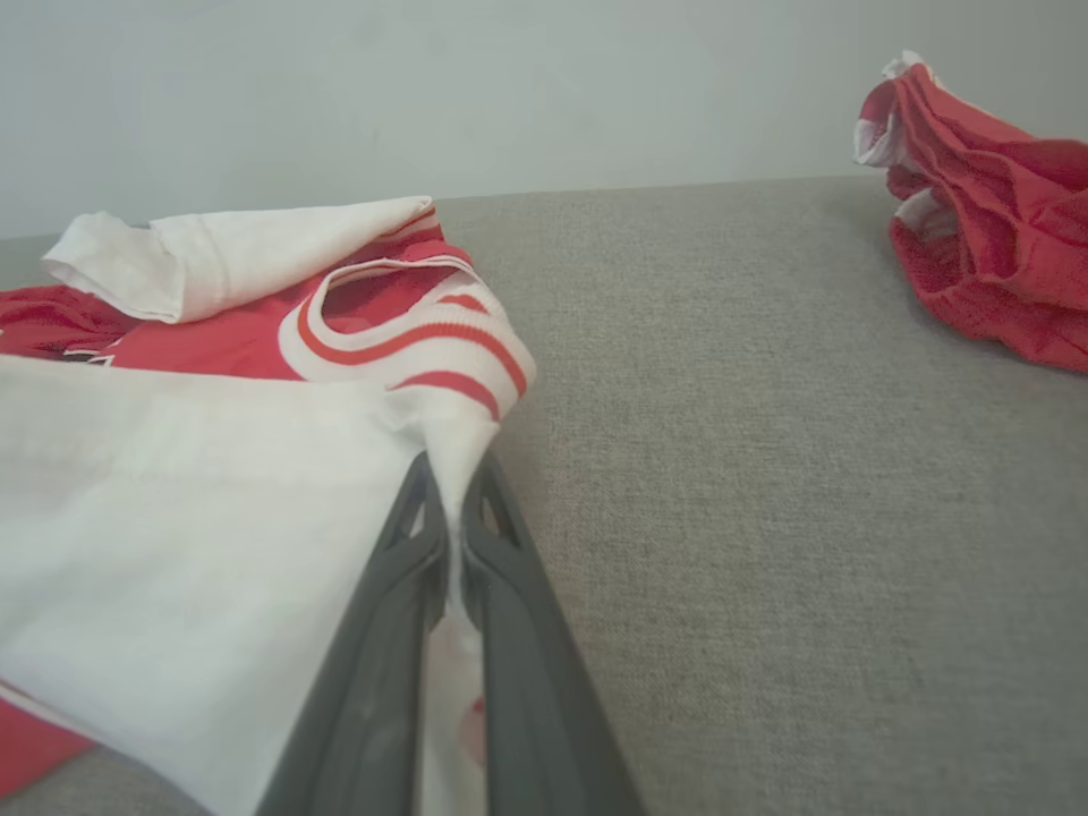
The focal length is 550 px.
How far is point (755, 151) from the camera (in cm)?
44.4
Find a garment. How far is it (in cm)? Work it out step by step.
Location: (1045, 224)
Edges: (996, 337), (1077, 142)
Apparent size = sqrt((1077 - 996)**2 + (337 - 142)**2) = 211 px
True size ~ 6.2 cm
Depth = focal length * true size / apparent size = 550 * 6.2 / 211 = 16.2 cm
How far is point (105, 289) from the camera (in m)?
0.208
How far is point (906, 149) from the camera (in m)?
0.219
